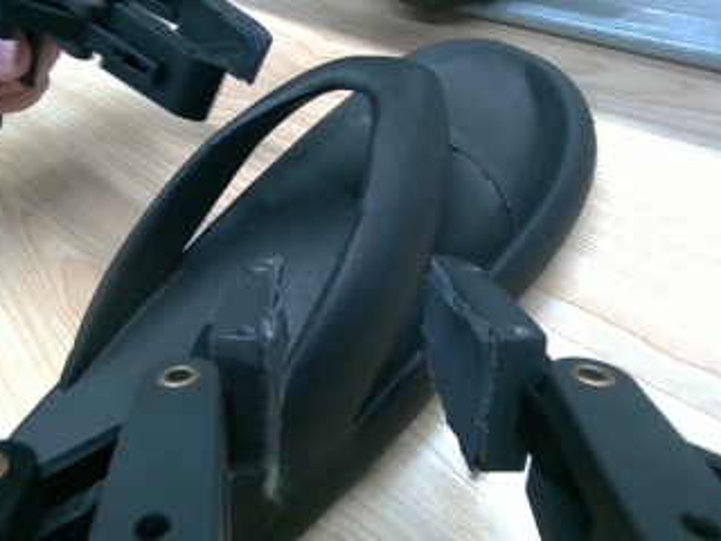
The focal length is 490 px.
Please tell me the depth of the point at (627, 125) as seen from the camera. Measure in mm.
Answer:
The depth is 205 millimeters.
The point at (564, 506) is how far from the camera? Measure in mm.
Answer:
I'd estimate 64 millimeters.
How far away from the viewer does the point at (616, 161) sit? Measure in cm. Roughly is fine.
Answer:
Approximately 20 centimeters.
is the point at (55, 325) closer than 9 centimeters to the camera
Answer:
no
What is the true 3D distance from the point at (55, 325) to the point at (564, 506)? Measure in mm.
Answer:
Around 218 millimeters.
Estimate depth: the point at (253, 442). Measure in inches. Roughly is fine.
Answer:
Approximately 3 inches.
